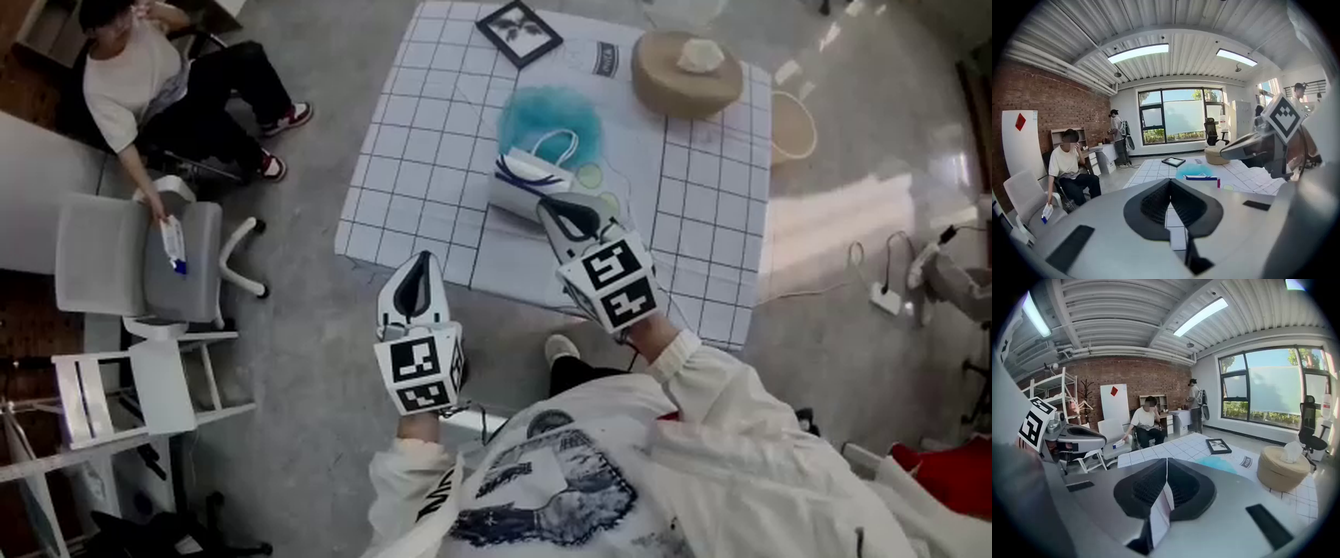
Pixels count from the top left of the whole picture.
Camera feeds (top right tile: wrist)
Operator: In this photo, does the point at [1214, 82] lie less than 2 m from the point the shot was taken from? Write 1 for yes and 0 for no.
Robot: 0
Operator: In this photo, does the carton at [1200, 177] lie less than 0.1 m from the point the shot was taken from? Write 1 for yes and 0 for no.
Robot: 0
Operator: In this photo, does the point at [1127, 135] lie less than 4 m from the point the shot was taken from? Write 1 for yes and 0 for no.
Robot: 1
